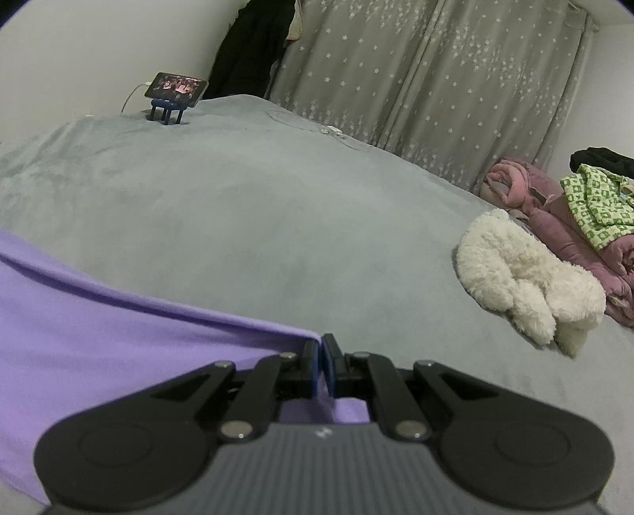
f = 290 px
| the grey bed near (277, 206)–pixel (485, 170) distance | 2246 mm |
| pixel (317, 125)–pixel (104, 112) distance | 1040 mm |
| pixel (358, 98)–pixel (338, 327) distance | 2101 mm |
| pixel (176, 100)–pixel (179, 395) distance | 702 mm |
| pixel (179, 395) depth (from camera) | 72 mm |
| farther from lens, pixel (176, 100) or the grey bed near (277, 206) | pixel (176, 100) |
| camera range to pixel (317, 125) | 1097 mm |
